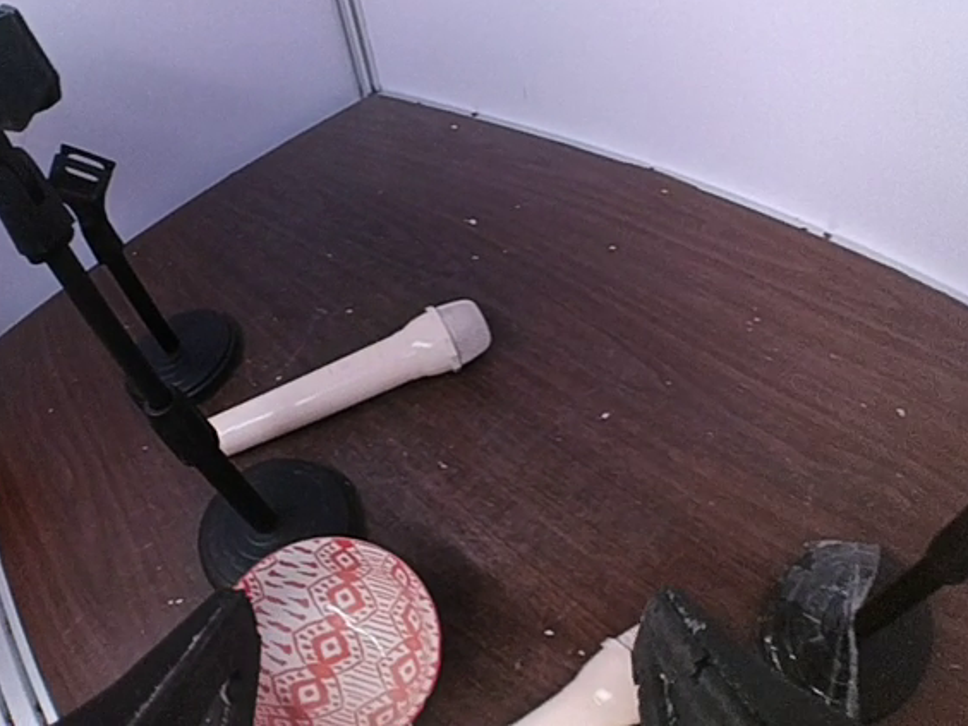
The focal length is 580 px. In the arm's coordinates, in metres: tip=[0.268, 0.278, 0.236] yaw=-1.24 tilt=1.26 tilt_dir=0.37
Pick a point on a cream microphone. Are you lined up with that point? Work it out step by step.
Cream microphone: at (448, 335)
Spot straight below the gripper: below the image
Error right in the image ≈ -0.020 m
Error up in the image ≈ 0.251 m
Image right, in the arm's axes = (cos(yaw), sin(yaw)) = (cos(-1.24), sin(-1.24)) = (0.325, -0.946)
Image up, in the arm's axes = (-sin(yaw), cos(yaw)) = (0.946, 0.325)
Move = error right × image right + error up × image up = -0.020 × (0.325, -0.946) + 0.251 × (0.946, 0.325) = (0.231, 0.100) m
Goal = tip + move = (0.268, 0.278) + (0.231, 0.100) = (0.499, 0.378) m
Distance to move = √(0.231² + 0.100²) = 0.252 m
Lined up (within 0.02 m)? 0.252 ≥ 0.02, so no
